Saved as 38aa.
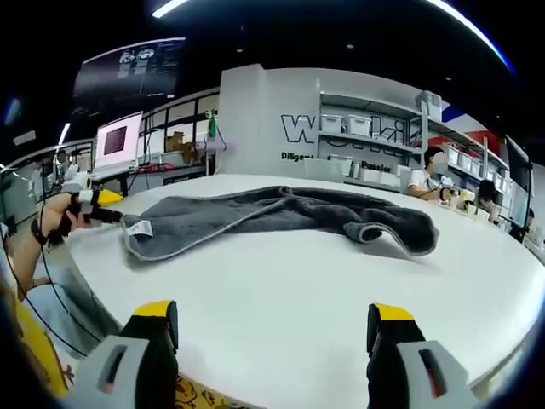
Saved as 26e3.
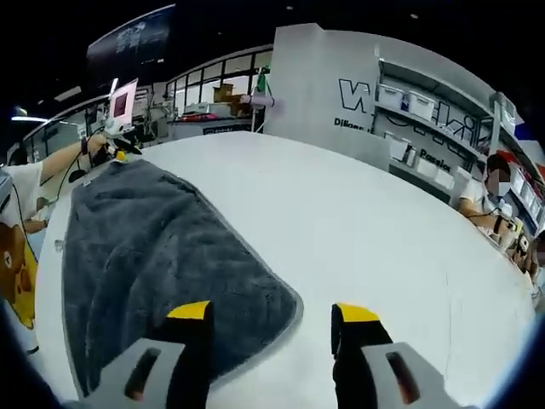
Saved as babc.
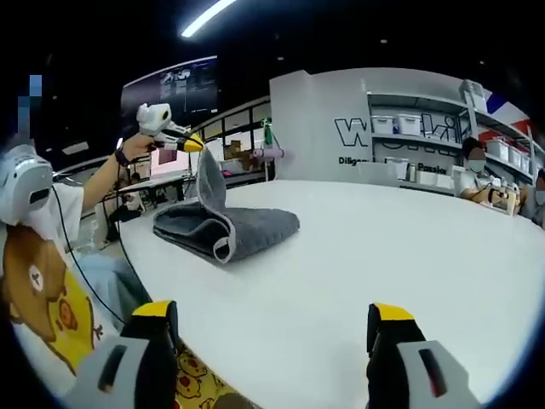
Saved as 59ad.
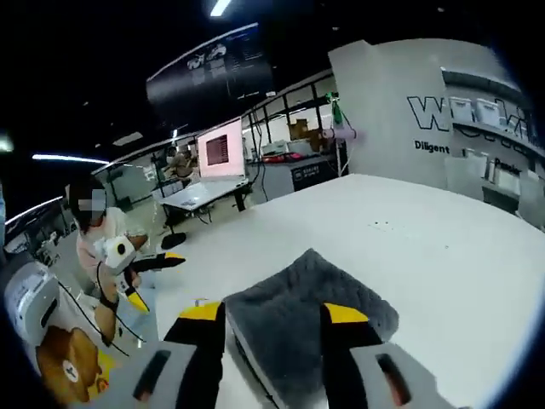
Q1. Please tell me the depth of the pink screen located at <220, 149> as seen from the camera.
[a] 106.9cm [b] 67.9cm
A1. [b] 67.9cm

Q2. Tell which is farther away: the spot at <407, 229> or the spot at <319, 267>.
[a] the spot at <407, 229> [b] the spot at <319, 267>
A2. [a] the spot at <407, 229>

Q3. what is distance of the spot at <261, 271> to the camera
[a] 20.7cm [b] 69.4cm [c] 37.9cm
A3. [c] 37.9cm

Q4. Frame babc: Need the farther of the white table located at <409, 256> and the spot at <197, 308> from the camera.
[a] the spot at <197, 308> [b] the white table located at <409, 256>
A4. [b] the white table located at <409, 256>

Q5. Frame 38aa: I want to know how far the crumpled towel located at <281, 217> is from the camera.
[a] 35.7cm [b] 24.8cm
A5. [a] 35.7cm

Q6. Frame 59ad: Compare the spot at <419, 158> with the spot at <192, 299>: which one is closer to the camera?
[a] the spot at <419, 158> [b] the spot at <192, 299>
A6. [b] the spot at <192, 299>

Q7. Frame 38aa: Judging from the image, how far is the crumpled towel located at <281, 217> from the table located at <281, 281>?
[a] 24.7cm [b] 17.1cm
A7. [b] 17.1cm

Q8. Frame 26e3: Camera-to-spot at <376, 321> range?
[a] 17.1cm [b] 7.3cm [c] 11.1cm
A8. [b] 7.3cm

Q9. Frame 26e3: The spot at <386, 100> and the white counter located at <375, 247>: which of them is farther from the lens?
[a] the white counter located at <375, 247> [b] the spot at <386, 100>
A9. [b] the spot at <386, 100>

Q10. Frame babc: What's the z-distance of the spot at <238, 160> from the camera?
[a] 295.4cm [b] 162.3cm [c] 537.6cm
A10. [a] 295.4cm

